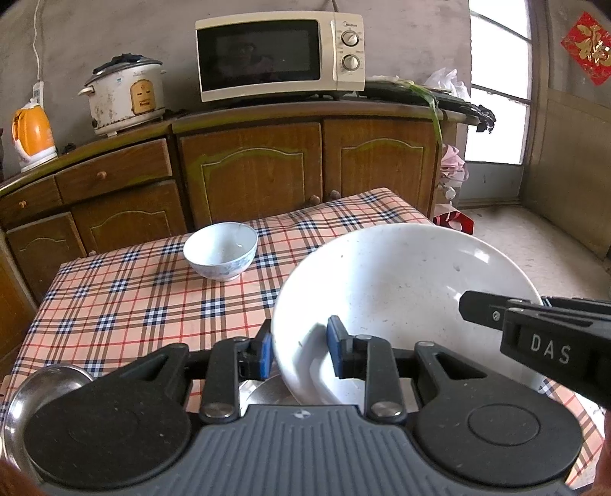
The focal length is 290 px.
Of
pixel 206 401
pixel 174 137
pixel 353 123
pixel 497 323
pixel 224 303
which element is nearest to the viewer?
pixel 206 401

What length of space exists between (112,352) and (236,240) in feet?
0.981

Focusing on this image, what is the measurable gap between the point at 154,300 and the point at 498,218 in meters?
2.002

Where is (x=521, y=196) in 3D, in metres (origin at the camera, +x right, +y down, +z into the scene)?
(1.761, -0.530, 1.789)

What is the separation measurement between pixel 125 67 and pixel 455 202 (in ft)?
5.663

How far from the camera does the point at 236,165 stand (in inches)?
27.74

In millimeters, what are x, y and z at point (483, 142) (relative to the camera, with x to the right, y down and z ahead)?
(1220, -811, 1544)

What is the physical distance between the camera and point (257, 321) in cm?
41.3

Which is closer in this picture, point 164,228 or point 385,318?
point 385,318

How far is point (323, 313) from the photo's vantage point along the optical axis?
170 mm

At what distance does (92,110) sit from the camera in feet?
2.099

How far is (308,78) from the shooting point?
67.2 centimetres

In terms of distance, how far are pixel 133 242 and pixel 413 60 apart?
4.560ft

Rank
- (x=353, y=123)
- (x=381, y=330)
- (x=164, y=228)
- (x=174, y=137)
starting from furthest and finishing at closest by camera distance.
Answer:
(x=164, y=228), (x=353, y=123), (x=174, y=137), (x=381, y=330)

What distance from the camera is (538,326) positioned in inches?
3.10

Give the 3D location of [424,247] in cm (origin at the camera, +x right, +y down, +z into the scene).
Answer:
(8.2, -0.9, 18.4)

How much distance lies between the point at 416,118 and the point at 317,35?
0.371m

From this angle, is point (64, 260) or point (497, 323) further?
point (64, 260)

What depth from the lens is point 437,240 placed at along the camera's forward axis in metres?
0.180

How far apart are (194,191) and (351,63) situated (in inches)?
22.52

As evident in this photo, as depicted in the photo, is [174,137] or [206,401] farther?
[174,137]

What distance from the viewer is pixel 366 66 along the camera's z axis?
3.352ft

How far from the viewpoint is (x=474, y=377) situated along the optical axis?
7.3cm
